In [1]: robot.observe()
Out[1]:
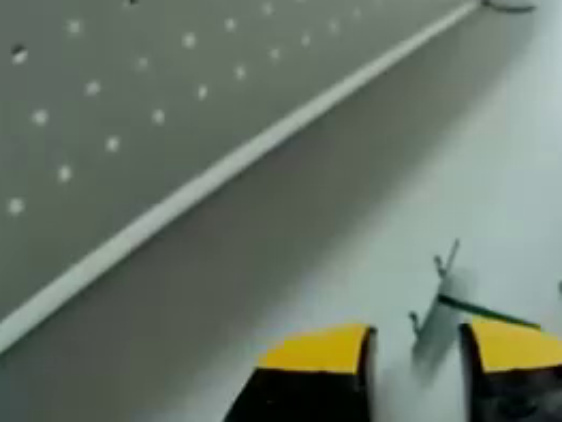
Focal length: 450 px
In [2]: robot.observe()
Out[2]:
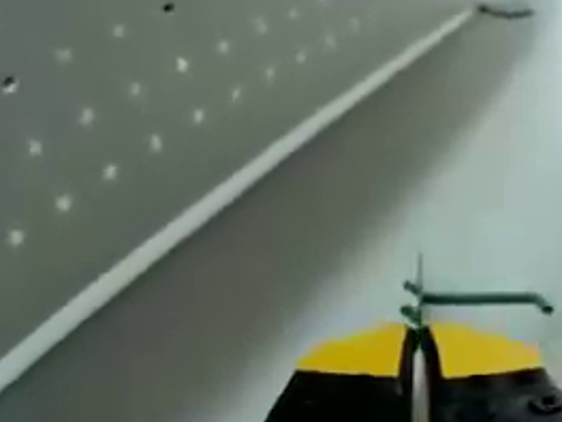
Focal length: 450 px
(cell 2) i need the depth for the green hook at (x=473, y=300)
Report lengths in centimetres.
It's about 15.2 centimeters away.

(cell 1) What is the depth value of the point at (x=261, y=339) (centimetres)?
I'd say 16.0 centimeters.

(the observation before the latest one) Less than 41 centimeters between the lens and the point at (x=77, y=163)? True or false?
True

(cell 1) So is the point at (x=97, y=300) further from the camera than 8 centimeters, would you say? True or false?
True

